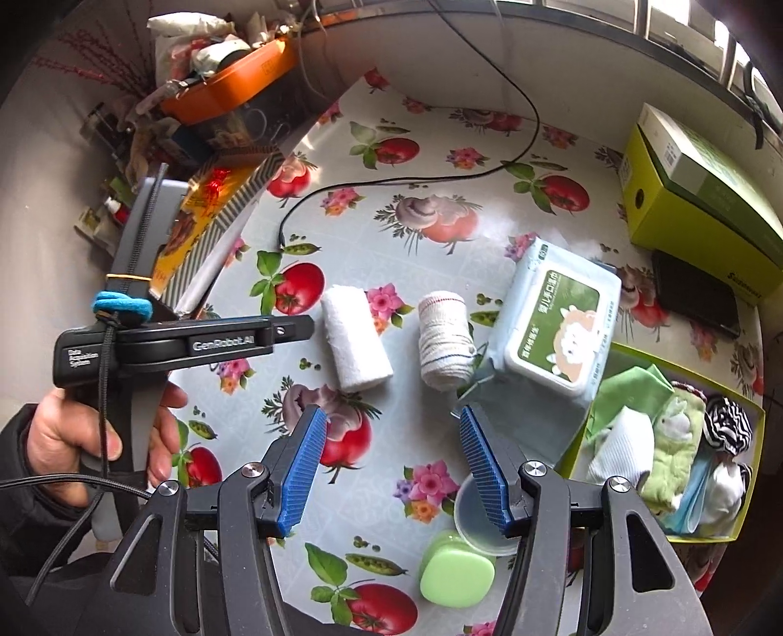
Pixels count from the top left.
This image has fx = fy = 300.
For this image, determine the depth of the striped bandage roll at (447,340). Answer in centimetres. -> Approx. 22.7 centimetres.
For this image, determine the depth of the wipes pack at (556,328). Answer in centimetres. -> Approx. 18.9 centimetres.
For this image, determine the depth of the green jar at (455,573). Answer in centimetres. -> Approx. 14.9 centimetres.
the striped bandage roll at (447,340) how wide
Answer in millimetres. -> Approx. 44 millimetres.
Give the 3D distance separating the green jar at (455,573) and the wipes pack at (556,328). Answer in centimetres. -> Approx. 18.2 centimetres.
